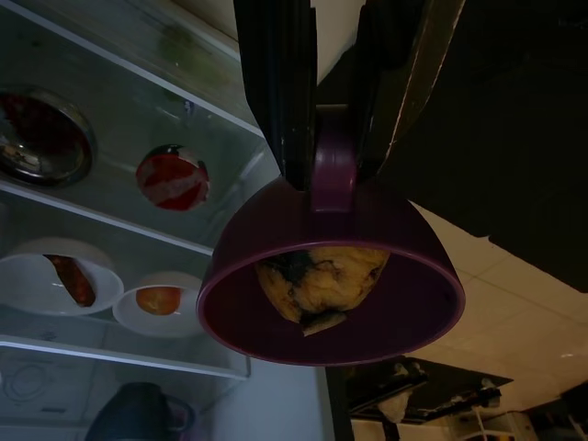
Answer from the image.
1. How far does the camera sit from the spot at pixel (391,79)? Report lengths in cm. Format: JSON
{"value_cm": 6.6}
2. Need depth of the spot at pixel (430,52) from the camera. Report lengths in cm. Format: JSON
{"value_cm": 6.4}
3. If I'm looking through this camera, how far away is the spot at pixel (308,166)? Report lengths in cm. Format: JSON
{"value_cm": 8.5}
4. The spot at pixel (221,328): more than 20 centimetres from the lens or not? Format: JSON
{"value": false}
